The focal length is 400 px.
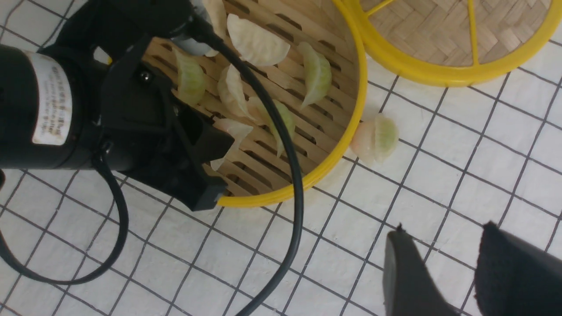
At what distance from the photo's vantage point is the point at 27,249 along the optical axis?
388mm

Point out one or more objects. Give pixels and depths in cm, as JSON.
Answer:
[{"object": "dumpling", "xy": [375, 138], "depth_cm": 37.3}]

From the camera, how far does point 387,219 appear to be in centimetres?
37.6

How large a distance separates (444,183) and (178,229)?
258mm

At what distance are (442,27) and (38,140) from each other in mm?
343

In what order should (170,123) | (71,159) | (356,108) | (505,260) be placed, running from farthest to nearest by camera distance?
(356,108), (170,123), (71,159), (505,260)

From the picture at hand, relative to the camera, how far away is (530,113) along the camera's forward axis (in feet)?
1.260

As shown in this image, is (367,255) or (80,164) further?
(367,255)

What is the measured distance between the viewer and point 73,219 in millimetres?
390

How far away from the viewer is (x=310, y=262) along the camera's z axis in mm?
373

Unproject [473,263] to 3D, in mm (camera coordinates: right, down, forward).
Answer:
(168, 90, 366)

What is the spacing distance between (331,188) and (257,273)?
0.350 feet

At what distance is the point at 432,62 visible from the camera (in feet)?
1.237

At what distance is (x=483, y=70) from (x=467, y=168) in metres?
0.092

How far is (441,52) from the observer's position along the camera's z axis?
376mm

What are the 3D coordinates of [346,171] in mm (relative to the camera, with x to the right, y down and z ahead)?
(56, 6, 384)

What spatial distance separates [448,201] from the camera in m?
0.375

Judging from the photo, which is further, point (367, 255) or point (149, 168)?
point (367, 255)
